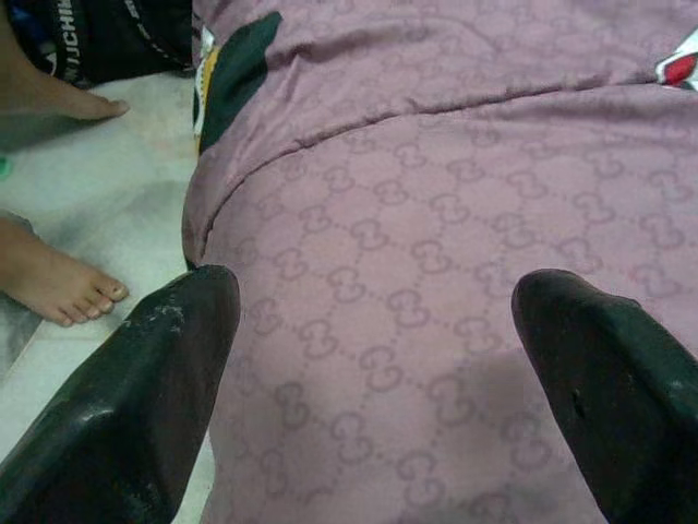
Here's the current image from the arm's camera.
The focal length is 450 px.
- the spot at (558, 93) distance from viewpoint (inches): 8
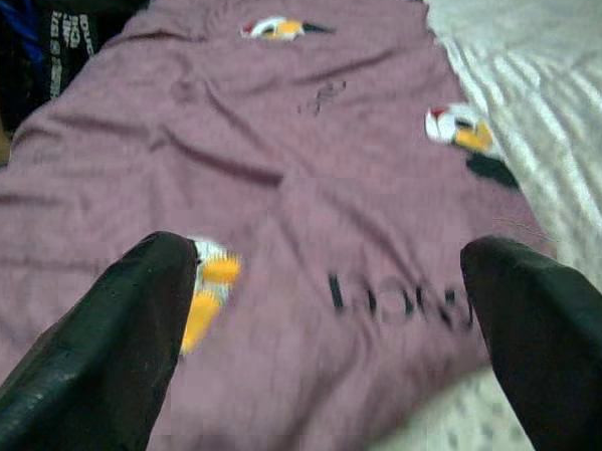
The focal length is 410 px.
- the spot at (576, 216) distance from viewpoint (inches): 15
